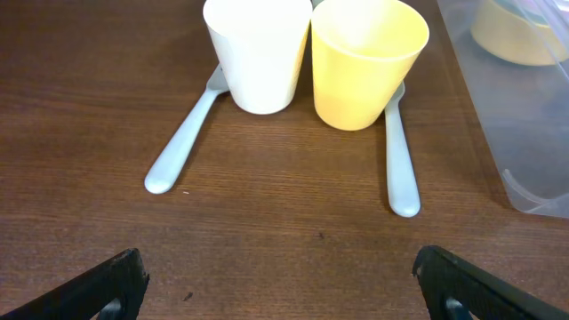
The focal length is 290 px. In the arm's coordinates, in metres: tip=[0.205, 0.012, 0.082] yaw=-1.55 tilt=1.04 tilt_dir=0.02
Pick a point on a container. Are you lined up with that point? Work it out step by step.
Container: at (508, 34)
Going straight down, the gripper lands at: (282, 303)
Error right in the image ~ 0.210 m
Error up in the image ~ 0.226 m
Image right, in the arm's axes = (cos(yaw), sin(yaw)) = (cos(-1.55), sin(-1.55)) = (0.021, -1.000)
Image up, in the arm's axes = (-sin(yaw), cos(yaw)) = (1.000, 0.021)
Move = error right * image right + error up * image up = 0.210 * (0.021, -1.000) + 0.226 * (1.000, 0.021) = (0.230, -0.205) m
Target = tip + move = (0.205, 0.012) + (0.230, -0.205) = (0.435, -0.193) m
Length of the move = sqrt(0.230**2 + (-0.205)**2) = 0.308 m
Lined up (within 0.02 m)? 0.308 >= 0.02, so no
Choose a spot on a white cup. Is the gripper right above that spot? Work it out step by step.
White cup: at (261, 65)
Going straight down, the gripper lands at: (282, 303)
Error right in the image ~ -0.016 m
Error up in the image ~ 0.142 m
Image right, in the arm's axes = (cos(yaw), sin(yaw)) = (cos(-1.55), sin(-1.55)) = (0.021, -1.000)
Image up, in the arm's axes = (-sin(yaw), cos(yaw)) = (1.000, 0.021)
Move = error right * image right + error up * image up = -0.016 * (0.021, -1.000) + 0.142 * (1.000, 0.021) = (0.142, 0.019) m
Target = tip + move = (0.205, 0.012) + (0.142, 0.019) = (0.347, 0.031) m
Length of the move = sqrt(0.142**2 + 0.019**2) = 0.143 m
Lined up (within 0.02 m)? 0.143 >= 0.02, so no
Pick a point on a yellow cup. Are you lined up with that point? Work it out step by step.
Yellow cup: at (370, 32)
Going straight down, the gripper lands at: (282, 303)
Error right in the image ~ 0.066 m
Error up in the image ~ 0.183 m
Image right, in the arm's axes = (cos(yaw), sin(yaw)) = (cos(-1.55), sin(-1.55)) = (0.021, -1.000)
Image up, in the arm's axes = (-sin(yaw), cos(yaw)) = (1.000, 0.021)
Move = error right * image right + error up * image up = 0.066 * (0.021, -1.000) + 0.183 * (1.000, 0.021) = (0.184, -0.062) m
Target = tip + move = (0.205, 0.012) + (0.184, -0.062) = (0.389, -0.050) m
Length of the move = sqrt(0.184**2 + (-0.062)**2) = 0.194 m
Lined up (within 0.02 m)? 0.194 >= 0.02, so no
